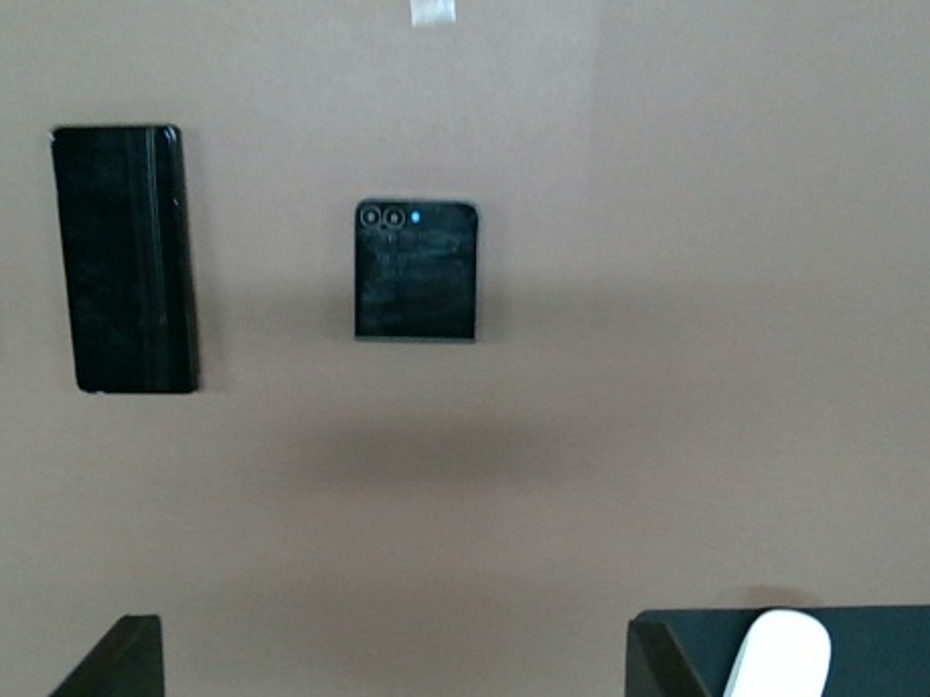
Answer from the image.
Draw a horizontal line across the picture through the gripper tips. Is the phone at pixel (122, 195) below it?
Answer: No
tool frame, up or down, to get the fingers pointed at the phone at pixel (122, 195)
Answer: Up
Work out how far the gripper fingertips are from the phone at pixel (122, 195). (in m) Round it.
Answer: Approx. 0.36 meters
